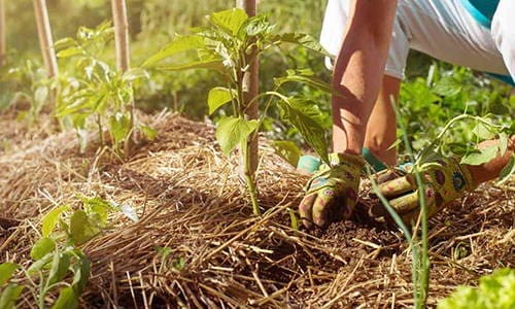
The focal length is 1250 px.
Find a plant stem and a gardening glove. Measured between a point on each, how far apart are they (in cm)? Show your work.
Plant stem: at (250, 177), depth ≈ 243.9 cm
Gardening glove: at (435, 183), depth ≈ 244.3 cm
Offset across the image ≈ 36.1 cm
Depth offset = 244.3 − 243.9 = 0.4 cm
Straight-line distance = √(offset across the image² + depth offset²) = √(36.1² + 0.4²) = 36.1 cm
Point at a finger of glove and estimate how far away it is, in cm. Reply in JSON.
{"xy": [411, 201], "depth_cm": 243.6}
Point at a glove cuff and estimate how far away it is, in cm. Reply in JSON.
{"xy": [346, 160], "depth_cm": 246.5}
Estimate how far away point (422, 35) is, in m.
2.972
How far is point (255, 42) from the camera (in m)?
2.398
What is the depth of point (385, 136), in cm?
293.5
